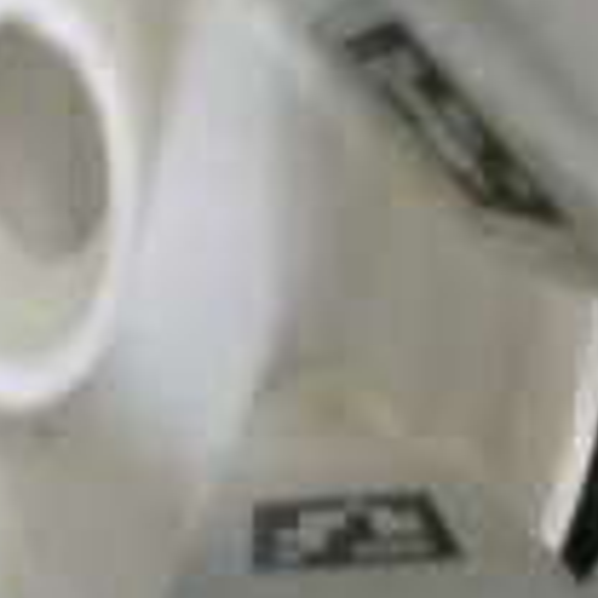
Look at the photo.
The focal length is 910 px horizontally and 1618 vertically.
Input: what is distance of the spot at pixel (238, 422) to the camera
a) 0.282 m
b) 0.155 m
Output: b) 0.155 m
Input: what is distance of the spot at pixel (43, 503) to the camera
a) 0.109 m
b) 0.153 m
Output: b) 0.153 m
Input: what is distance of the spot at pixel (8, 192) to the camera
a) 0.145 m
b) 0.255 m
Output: a) 0.145 m
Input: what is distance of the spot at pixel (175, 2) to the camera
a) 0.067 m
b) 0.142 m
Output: b) 0.142 m
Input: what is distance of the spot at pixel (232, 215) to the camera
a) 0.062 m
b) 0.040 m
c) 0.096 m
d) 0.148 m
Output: d) 0.148 m
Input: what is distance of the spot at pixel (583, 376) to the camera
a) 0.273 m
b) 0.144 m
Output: b) 0.144 m
